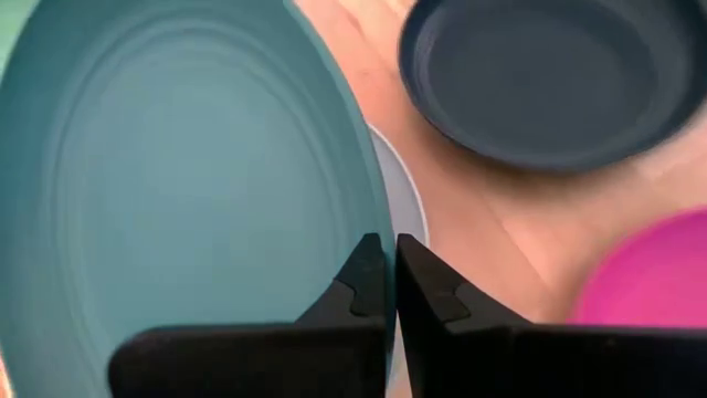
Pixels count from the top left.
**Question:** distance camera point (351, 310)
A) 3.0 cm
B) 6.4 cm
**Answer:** B)

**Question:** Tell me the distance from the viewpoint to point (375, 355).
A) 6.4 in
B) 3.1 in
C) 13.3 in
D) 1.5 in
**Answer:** D)

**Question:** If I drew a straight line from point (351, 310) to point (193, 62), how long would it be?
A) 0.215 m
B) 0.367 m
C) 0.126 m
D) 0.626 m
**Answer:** C)

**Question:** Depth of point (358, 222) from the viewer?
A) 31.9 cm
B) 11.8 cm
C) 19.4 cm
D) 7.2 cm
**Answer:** B)

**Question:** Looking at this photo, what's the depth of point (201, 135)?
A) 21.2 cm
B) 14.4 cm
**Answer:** B)

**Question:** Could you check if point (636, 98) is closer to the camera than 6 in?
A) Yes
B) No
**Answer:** B)

